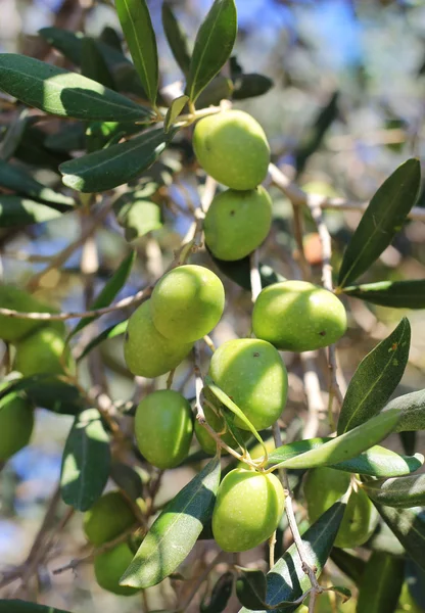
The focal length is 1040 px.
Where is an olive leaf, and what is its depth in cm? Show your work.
Position in the image: (175, 530)
Opposite edges: (135, 586), (219, 460)
Size in pixels = √((219 − 135)² + (586 − 460)²) = 151 px
Real size ≈ 3.7 cm
Depth = focal length × real size / size in pixels = 1040 × 3.7 / 151 = 25.5 cm
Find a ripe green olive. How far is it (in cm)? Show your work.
Position in the image: (298, 316)
Opposite edges: (253, 312), (345, 321)
Size in pixels = √((345 − 253)² + (321 − 312)²) = 92 px
Real size ≈ 2.5 cm
Depth = focal length × real size / size in pixels = 1040 × 2.5 / 92 = 28.3 cm
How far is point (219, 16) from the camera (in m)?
0.291
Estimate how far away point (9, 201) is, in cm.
34.8
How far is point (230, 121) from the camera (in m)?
0.308
